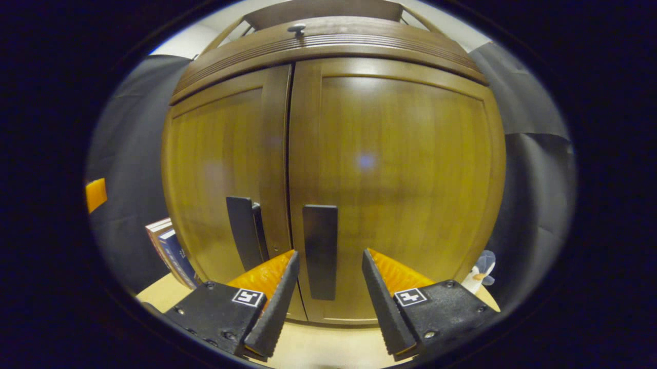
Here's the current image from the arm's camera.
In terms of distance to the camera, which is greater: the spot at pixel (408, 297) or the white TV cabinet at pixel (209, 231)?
I don't see a white TV cabinet.

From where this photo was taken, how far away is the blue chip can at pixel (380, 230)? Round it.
I'd need a view that shows the blue chip can, and this one doesn't.

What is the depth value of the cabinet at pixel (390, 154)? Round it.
The z-distance from the camera to the cabinet at pixel (390, 154) is 15 cm.

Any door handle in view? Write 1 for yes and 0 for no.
1

